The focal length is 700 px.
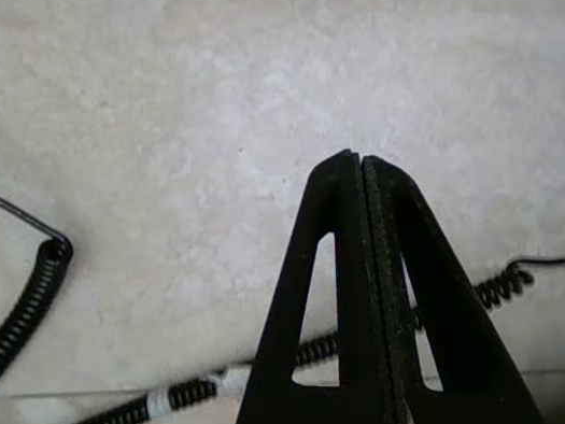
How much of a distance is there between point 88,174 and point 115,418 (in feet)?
0.66

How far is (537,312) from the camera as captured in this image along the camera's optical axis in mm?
585

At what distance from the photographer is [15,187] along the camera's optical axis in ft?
1.93

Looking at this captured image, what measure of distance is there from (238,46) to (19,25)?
18.0cm

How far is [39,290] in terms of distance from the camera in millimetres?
549

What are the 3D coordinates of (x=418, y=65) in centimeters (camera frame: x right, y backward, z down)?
(11.1, -57.8, -12.1)

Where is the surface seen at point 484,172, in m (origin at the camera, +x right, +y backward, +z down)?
(0.167, -0.581, -0.033)

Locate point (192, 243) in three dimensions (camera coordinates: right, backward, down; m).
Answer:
(-0.076, -0.588, 0.026)

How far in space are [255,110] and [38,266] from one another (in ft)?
0.69

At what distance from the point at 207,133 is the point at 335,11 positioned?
0.15 metres

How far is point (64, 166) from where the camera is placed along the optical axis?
23.08 inches

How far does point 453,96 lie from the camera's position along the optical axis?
1.897 feet

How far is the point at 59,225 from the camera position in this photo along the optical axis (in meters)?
0.59

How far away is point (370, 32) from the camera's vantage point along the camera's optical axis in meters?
0.58

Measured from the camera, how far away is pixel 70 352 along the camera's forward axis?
0.59m

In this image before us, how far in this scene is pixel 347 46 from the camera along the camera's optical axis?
57.8cm

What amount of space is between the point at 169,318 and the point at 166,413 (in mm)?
79

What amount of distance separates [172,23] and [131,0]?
3.8 centimetres
